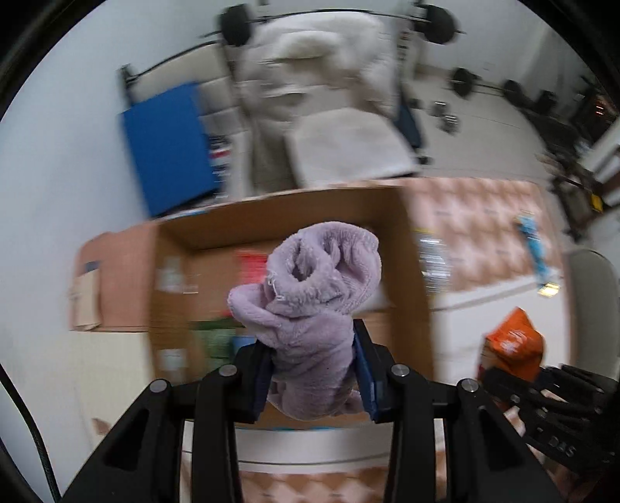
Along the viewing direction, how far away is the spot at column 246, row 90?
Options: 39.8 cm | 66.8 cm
66.8 cm

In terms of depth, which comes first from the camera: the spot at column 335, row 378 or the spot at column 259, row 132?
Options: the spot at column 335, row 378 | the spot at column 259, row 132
the spot at column 335, row 378

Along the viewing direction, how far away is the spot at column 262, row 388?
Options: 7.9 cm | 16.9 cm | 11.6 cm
7.9 cm

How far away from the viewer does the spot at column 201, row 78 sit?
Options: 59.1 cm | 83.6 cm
59.1 cm

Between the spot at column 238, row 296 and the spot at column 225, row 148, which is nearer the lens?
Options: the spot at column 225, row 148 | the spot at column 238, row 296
the spot at column 238, row 296

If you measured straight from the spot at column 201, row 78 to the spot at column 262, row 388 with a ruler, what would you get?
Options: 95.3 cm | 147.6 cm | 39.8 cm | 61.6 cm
95.3 cm

